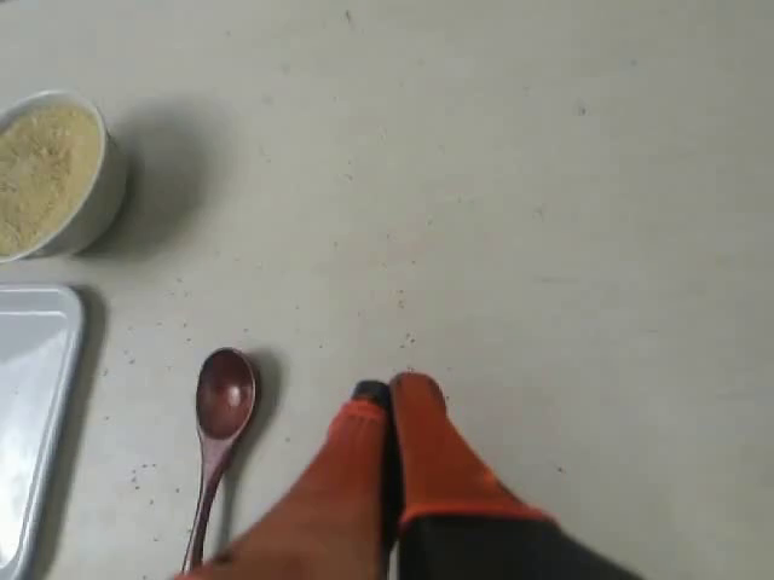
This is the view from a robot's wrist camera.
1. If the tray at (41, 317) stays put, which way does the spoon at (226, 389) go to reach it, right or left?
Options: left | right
left
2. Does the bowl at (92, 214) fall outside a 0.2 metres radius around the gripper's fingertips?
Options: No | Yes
Yes
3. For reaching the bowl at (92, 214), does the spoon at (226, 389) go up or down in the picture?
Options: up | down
up
